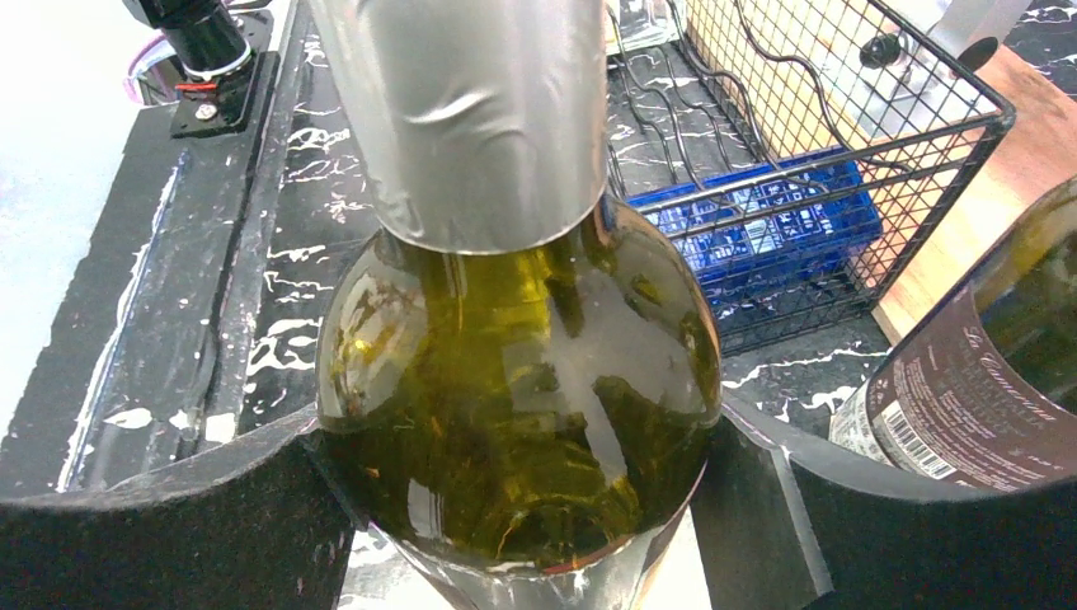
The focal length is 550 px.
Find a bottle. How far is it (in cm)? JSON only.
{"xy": [517, 365], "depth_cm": 8.5}
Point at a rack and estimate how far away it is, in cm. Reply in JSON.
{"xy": [805, 95], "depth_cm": 43.6}
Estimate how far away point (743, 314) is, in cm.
34.9
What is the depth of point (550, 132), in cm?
7.0
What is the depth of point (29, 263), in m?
0.436
